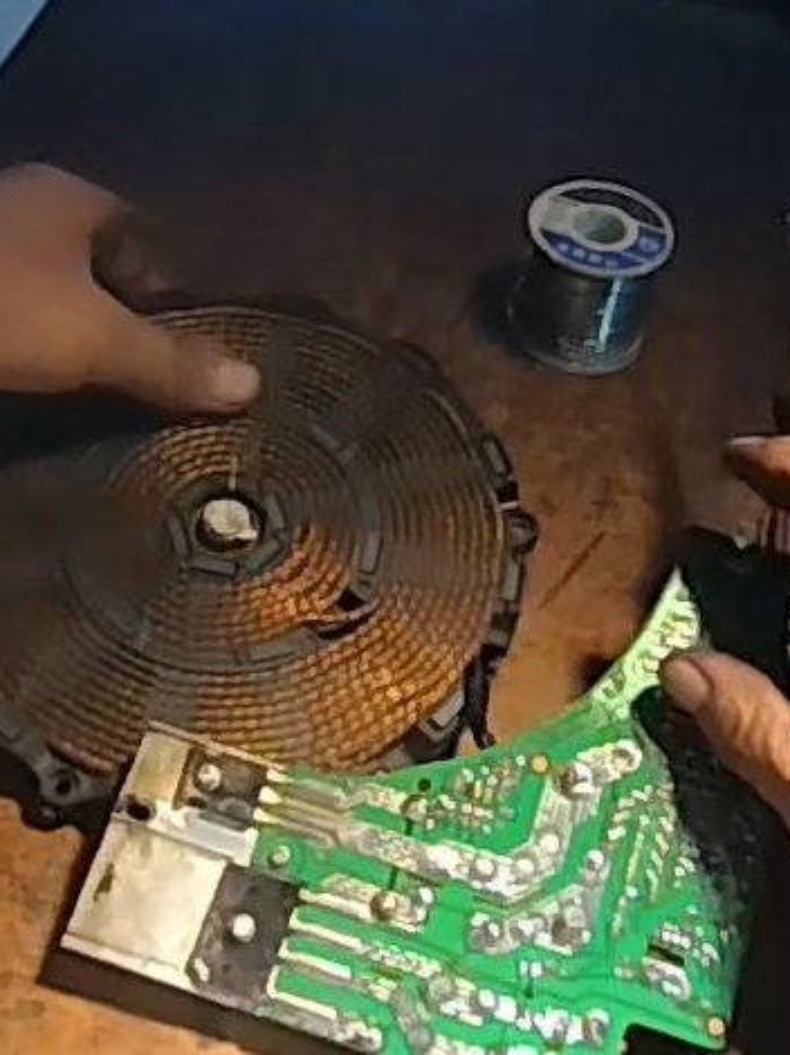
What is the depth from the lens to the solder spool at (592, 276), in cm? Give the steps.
Opposite edges: (592, 178), (592, 375)
Actual span across the view ≈ 7.3 cm
Span in pixels = 375 − 178 = 197 px
Focal length ≈ 1380 px
Distance from the camera = focal length × actual span ÷ span in pixels = 1380 × 7.3 ÷ 197 = 51.1 cm
